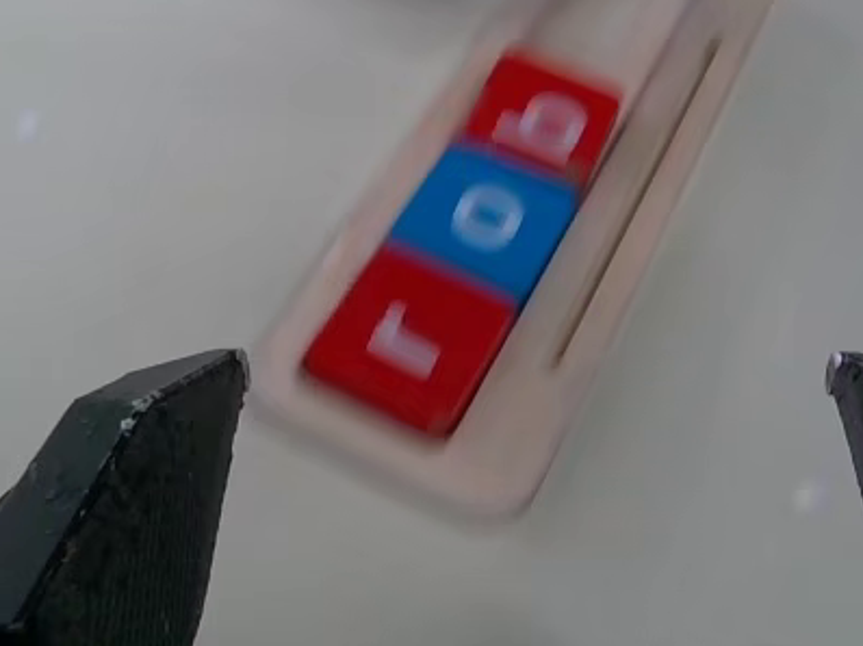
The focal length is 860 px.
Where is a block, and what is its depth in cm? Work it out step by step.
Pixel: (410, 339)
Edge pixels: (342, 302), (484, 377)
Size in pixels = √((484 - 342)² + (377 - 302)²) = 161 px
Actual size ≈ 3.2 cm
Depth = focal length × actual size / size in pixels = 860 × 3.2 / 161 = 17.1 cm
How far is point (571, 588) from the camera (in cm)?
15.5
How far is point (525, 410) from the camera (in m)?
0.169
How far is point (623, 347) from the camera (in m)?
0.180
